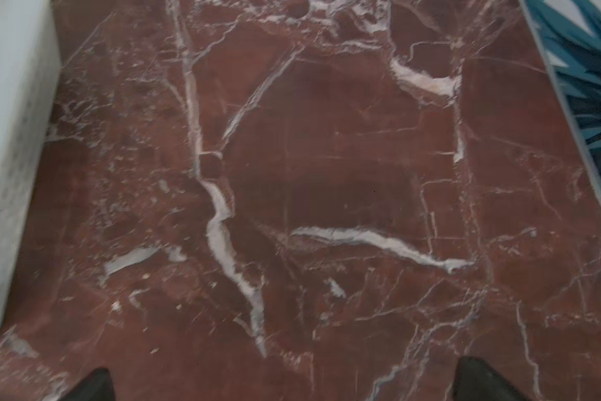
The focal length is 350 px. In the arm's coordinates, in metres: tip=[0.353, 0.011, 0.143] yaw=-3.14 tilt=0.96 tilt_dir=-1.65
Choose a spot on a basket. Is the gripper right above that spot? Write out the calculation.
Basket: pixel (8, 137)
Going straight down, the gripper lands at: (258, 375)
Gap right in the image ≈ -0.112 m
Gap up in the image ≈ 0.077 m
Image right, in the arm's axes = (cos(yaw), sin(yaw)) = (cos(-3.14), sin(-3.14)) = (-1.000, -0.002)
Image up, in the arm's axes = (-sin(yaw), cos(yaw)) = (0.002, -1.000)
Move = gap right · image right + gap up · image up = -0.112 · (-1.000, -0.002) + 0.077 · (0.002, -1.000) = (0.112, -0.077) m
Target = tip + move = (0.353, 0.011) + (0.112, -0.077) = (0.465, -0.066) m
Distance to move = √(0.112² + (-0.077)²) = 0.136 m
Lined up (within 0.02 m)? 0.136 ≥ 0.02, so no
